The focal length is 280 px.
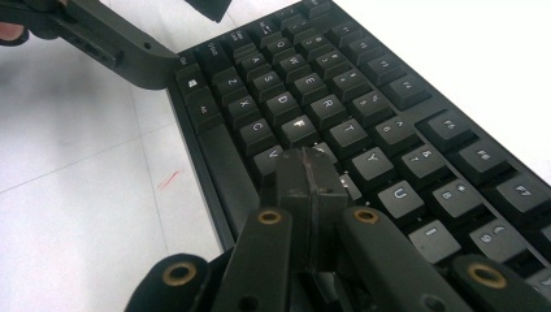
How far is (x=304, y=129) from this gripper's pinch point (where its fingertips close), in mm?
31

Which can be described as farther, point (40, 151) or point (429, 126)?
point (40, 151)

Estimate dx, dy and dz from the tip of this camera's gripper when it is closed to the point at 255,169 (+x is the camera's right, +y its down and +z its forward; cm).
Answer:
(-1.8, 0.0, 1.9)

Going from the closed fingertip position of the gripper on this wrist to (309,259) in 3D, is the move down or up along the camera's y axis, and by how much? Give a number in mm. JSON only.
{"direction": "down", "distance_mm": 21}

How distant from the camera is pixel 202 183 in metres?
0.14

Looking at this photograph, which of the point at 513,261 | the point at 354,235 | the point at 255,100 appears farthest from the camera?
the point at 255,100

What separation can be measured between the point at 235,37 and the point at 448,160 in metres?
0.14

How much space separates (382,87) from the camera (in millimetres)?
147

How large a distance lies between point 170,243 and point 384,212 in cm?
9.9

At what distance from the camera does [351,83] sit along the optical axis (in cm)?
14.7

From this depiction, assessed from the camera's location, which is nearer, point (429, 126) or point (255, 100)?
point (429, 126)

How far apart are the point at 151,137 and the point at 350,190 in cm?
12.3

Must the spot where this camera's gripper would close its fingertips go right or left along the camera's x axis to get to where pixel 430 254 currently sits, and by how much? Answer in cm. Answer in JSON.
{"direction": "right", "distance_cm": 4.7}

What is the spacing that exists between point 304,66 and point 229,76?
44 millimetres

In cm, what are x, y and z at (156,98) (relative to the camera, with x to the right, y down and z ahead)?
(-8.0, -3.9, 19.0)

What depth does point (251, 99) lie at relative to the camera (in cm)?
15.3

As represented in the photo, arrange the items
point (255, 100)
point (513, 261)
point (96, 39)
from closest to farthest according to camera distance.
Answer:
1. point (513, 261)
2. point (96, 39)
3. point (255, 100)

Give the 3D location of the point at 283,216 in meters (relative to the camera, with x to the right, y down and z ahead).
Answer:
(0.002, 0.015, 0.068)

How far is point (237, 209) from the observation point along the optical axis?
121mm

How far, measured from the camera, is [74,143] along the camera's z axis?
176 millimetres

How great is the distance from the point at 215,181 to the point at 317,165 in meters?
0.06

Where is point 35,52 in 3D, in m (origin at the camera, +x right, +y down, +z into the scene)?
(-0.197, -0.085, 0.231)

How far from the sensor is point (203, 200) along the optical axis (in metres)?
0.15

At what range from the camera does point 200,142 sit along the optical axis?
0.14 metres

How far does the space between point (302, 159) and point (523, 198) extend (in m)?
0.09

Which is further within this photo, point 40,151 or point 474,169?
point 40,151

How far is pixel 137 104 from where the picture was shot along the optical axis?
0.618 feet
